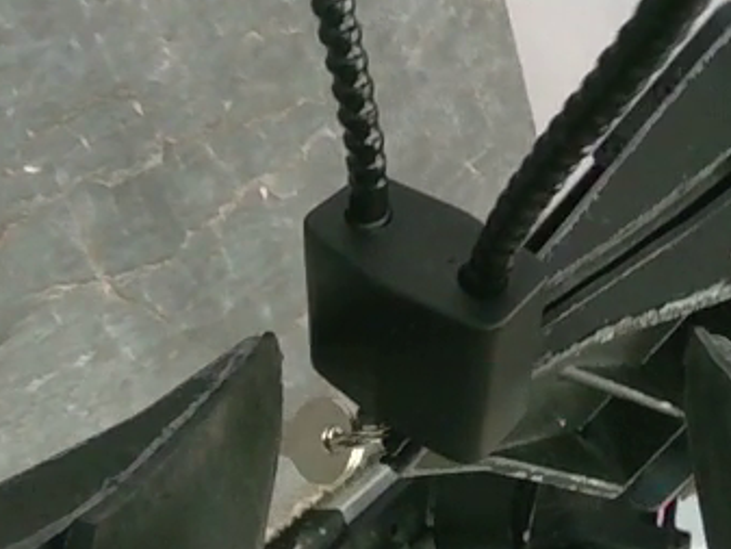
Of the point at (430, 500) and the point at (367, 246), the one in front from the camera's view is the point at (367, 246).
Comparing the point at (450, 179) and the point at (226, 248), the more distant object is the point at (450, 179).
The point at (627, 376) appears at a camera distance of 19 centimetres.
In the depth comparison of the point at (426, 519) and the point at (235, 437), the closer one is the point at (235, 437).
